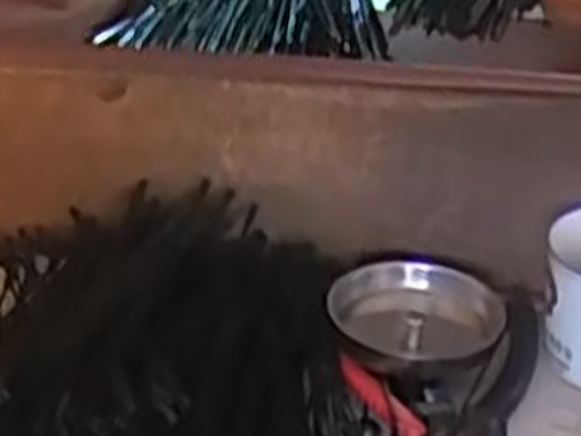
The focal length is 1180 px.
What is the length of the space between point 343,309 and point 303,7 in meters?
0.387

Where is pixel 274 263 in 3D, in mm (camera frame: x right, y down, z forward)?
(-8, 22, 573)

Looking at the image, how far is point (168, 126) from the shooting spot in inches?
22.90

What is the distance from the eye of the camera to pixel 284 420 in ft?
1.555

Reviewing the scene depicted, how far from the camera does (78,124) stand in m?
0.595

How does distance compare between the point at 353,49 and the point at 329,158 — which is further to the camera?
the point at 353,49

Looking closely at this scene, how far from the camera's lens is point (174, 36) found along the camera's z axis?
2.784 ft

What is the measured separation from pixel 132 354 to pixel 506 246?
19.9 centimetres

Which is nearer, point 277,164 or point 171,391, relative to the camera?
point 171,391

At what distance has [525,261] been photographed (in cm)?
56.7

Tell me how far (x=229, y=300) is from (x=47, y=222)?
0.510 feet

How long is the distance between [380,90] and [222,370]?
0.154m

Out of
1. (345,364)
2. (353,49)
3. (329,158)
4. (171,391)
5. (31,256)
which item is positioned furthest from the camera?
(353,49)

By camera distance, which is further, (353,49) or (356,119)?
(353,49)

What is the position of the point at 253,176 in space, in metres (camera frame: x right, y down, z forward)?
(-0.018, -0.021, 0.585)

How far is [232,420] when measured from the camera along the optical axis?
46.3 centimetres

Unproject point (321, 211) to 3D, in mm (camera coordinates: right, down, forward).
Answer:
(15, -3, 587)

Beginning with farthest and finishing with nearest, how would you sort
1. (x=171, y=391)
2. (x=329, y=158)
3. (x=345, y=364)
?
1. (x=329, y=158)
2. (x=345, y=364)
3. (x=171, y=391)

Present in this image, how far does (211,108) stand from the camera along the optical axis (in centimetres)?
57.4

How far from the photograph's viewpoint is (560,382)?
0.524 m

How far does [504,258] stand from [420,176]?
2.31 inches

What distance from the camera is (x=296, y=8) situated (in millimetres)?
869

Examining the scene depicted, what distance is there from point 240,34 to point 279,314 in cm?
37.0
